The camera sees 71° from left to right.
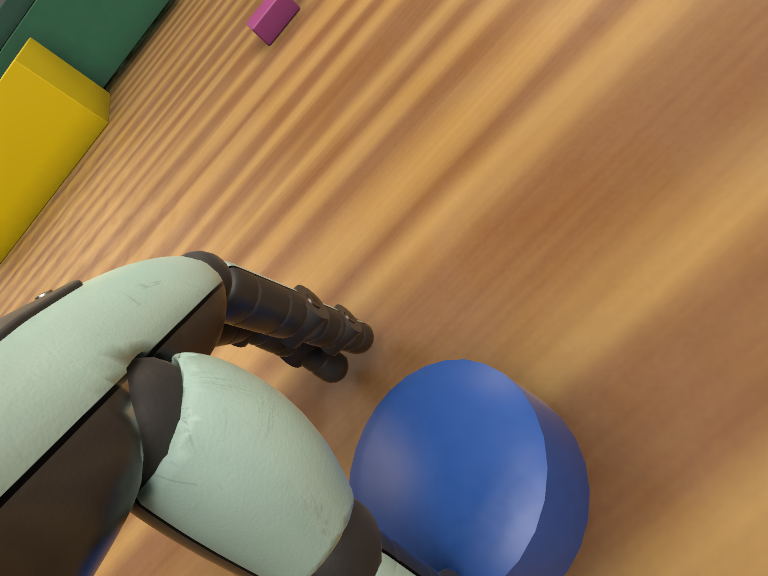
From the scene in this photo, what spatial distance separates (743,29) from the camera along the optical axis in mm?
154

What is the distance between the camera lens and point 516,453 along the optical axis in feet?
0.369

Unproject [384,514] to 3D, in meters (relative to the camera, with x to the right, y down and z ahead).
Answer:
(0.000, 0.052, 0.123)

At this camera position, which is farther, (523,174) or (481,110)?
(481,110)

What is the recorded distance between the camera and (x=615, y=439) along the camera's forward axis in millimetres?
125

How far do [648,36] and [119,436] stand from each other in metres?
0.192

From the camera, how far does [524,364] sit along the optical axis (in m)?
0.150

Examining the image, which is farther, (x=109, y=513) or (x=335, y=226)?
(x=335, y=226)

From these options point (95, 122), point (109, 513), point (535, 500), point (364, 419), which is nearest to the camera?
point (109, 513)

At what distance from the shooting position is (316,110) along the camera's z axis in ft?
1.059

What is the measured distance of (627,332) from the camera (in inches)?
5.32

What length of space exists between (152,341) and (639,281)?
11.8 cm

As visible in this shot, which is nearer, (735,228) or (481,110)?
(735,228)

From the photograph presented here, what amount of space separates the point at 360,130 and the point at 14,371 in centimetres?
23.4

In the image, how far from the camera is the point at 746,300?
12.1 centimetres

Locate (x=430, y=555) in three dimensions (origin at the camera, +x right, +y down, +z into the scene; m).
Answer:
(0.010, 0.056, 0.112)

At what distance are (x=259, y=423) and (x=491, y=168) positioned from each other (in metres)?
0.147

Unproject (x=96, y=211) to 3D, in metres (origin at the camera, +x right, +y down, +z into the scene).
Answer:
(-0.309, -0.082, 0.576)

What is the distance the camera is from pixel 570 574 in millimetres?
118

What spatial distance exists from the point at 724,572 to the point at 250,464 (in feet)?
0.302

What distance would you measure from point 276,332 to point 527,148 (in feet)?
0.363

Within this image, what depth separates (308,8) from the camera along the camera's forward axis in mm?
423

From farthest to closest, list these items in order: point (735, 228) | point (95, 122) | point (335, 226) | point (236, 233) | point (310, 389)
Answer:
1. point (95, 122)
2. point (236, 233)
3. point (335, 226)
4. point (310, 389)
5. point (735, 228)
